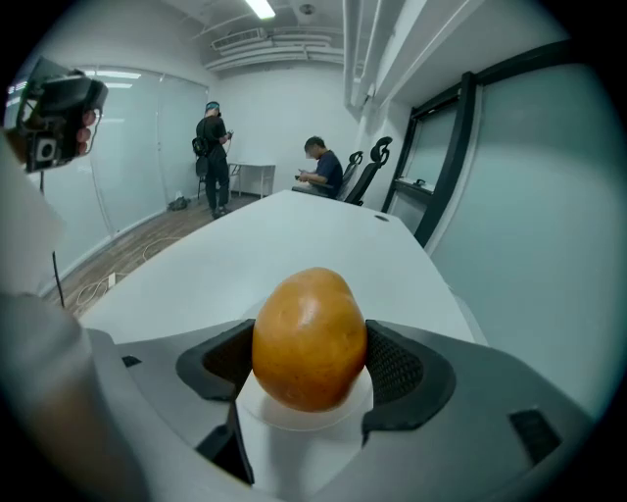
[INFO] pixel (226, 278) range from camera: 21.9 centimeters.
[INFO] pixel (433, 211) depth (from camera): 81.0 centimeters.
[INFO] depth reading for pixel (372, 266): 32.3 centimeters.
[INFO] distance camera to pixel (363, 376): 13.6 centimeters.
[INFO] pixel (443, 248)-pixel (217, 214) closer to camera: Pixel (443, 248).
